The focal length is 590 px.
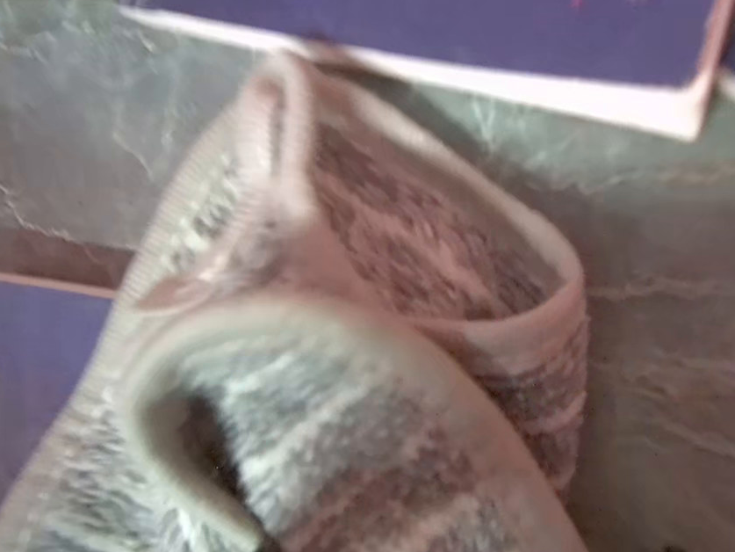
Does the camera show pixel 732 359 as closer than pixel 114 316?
Yes

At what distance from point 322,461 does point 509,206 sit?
0.053m

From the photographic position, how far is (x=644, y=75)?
0.270 feet

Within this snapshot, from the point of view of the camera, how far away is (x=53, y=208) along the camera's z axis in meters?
0.175

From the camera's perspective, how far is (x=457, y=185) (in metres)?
0.111

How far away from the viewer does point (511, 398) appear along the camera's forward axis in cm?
9.7

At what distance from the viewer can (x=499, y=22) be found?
9.9cm

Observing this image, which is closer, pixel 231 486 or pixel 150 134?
pixel 231 486

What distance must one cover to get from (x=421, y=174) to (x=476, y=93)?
0.065 ft

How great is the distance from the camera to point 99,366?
0.136 meters

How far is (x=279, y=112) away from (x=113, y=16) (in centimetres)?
7.9

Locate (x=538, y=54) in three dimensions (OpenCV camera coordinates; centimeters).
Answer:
(2.9, -3.4, 9.4)

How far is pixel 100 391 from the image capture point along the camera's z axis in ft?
0.437

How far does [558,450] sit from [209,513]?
5.9 centimetres

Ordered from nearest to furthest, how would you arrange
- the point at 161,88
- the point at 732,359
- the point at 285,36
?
1. the point at 732,359
2. the point at 285,36
3. the point at 161,88

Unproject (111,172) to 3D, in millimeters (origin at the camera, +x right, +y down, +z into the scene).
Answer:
(-64, -25, 165)

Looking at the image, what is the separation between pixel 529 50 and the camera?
0.311 feet

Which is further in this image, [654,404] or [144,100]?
[144,100]

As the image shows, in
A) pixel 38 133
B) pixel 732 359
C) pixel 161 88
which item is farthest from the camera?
pixel 38 133

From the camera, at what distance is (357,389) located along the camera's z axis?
0.091 metres

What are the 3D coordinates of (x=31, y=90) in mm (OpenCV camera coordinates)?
(-91, -48, 182)

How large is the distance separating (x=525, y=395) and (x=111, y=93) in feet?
0.430

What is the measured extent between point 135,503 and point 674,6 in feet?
0.415
